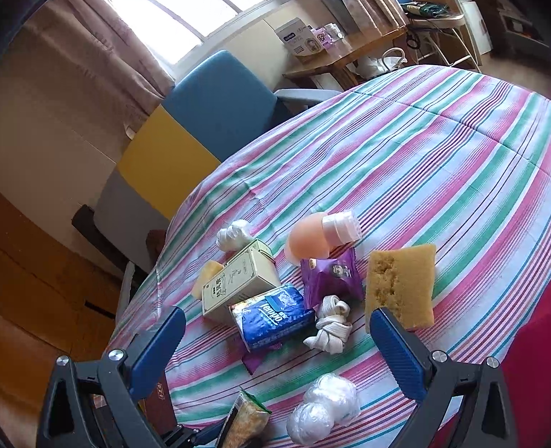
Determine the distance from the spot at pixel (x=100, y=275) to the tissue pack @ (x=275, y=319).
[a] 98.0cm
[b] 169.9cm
b
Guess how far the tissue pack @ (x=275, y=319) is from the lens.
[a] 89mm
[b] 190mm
b
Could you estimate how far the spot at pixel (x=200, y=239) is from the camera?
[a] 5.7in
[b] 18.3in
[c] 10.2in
b
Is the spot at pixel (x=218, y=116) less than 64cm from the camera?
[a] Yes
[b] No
b
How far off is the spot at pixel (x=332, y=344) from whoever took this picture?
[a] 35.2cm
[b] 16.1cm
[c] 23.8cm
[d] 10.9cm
b
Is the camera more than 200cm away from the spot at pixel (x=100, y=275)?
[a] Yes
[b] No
b
